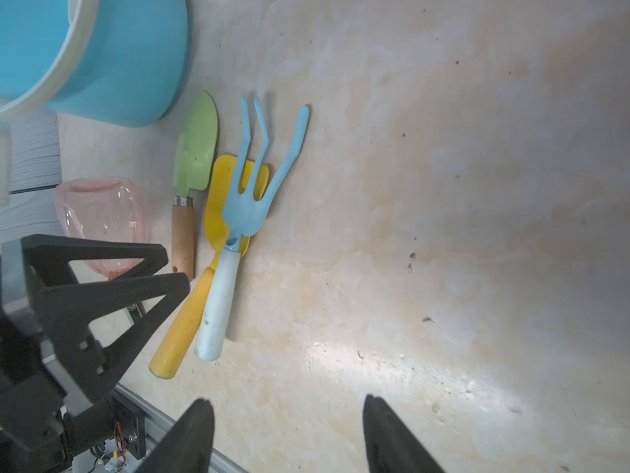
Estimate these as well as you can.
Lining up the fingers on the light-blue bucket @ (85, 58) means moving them 0.162 meters left and 0.122 meters up.
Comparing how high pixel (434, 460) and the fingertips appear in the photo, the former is lower.
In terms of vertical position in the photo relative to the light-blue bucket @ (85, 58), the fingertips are further down.
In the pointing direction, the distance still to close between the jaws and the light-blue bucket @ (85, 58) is 0.185 meters.
